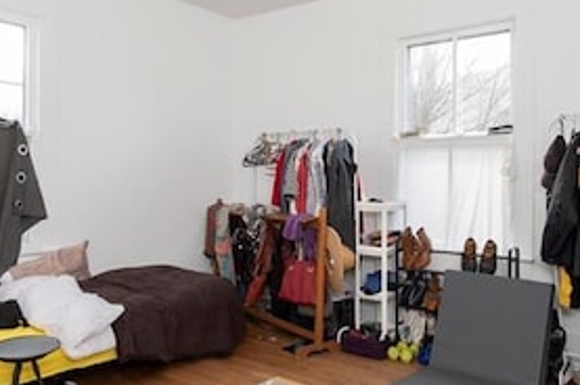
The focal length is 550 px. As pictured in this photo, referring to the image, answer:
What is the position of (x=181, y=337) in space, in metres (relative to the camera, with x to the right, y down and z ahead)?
(-0.68, 0.88, 3.34)

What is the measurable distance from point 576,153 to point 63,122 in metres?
3.28

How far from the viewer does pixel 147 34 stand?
4.34 meters

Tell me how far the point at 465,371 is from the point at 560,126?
5.36 feet

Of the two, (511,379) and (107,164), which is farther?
(107,164)

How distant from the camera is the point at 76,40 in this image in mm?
3840

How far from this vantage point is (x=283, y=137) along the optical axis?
4829mm

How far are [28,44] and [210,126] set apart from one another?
1731 mm

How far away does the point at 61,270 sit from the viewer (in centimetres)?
359

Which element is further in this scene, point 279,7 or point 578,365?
point 279,7

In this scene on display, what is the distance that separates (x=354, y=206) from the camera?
4013mm

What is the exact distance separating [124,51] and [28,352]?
260cm

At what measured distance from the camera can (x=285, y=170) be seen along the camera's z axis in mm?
4352

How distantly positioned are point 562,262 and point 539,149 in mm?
805

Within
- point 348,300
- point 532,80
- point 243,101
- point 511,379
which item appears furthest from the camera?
point 243,101

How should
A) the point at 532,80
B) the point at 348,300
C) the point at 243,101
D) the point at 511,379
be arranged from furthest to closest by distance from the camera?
the point at 243,101, the point at 348,300, the point at 532,80, the point at 511,379

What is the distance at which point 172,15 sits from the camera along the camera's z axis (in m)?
4.56

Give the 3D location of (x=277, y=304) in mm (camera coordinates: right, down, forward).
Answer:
(-116, 887, 4398)

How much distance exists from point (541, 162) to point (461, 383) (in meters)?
1.52

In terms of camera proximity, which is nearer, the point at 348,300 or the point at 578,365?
the point at 578,365

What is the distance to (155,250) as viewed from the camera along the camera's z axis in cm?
447

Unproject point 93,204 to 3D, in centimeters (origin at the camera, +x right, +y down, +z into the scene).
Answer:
(-147, 8, 398)

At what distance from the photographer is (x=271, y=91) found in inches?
194
